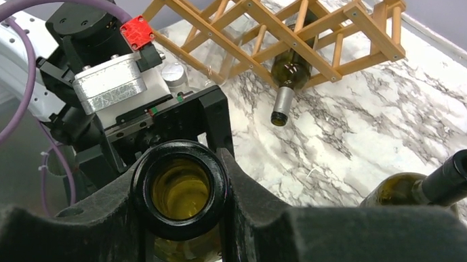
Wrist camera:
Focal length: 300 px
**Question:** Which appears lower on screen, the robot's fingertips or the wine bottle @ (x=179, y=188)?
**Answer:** the wine bottle @ (x=179, y=188)

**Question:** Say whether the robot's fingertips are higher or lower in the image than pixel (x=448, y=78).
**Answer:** lower

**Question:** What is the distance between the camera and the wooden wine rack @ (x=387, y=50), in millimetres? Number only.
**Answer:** 443

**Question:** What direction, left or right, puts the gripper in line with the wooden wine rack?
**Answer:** right

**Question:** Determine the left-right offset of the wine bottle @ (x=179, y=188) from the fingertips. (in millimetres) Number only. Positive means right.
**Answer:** -4

